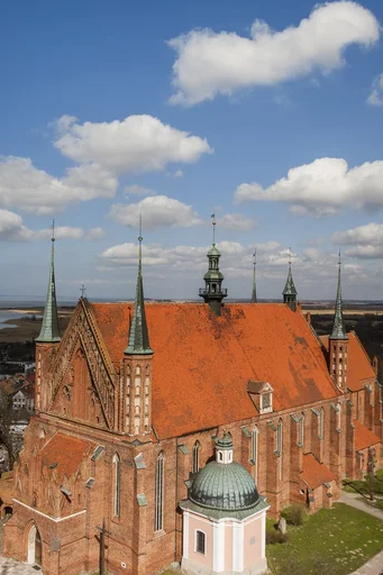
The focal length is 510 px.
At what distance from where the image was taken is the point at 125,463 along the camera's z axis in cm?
3015

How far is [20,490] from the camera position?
33009 millimetres

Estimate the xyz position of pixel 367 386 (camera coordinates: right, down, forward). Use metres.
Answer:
(19.21, 10.90, 55.78)

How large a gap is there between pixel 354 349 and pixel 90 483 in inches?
1435

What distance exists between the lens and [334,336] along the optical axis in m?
48.0

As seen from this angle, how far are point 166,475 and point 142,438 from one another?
3.54 meters

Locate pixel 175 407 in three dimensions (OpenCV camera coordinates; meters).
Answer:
(-1.03, 7.88, 33.19)

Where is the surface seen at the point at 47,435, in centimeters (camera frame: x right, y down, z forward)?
(-1035, 1067, 3618)

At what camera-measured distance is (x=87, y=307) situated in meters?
33.6

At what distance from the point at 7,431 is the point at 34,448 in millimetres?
21514

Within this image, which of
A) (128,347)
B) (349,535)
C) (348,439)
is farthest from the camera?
(348,439)

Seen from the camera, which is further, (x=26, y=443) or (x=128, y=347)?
(x=26, y=443)

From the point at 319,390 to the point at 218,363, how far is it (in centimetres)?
1245

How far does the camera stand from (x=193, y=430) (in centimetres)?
3288

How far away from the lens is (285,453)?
4121cm

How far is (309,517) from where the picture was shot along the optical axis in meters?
39.4

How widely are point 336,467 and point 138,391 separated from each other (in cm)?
2469

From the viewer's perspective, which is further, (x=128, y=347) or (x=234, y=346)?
(x=234, y=346)

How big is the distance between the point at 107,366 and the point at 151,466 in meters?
6.57

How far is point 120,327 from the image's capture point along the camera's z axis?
34.4 meters

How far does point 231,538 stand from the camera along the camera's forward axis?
30015 mm

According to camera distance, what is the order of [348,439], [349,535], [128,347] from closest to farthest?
[128,347]
[349,535]
[348,439]

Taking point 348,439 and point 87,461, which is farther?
point 348,439
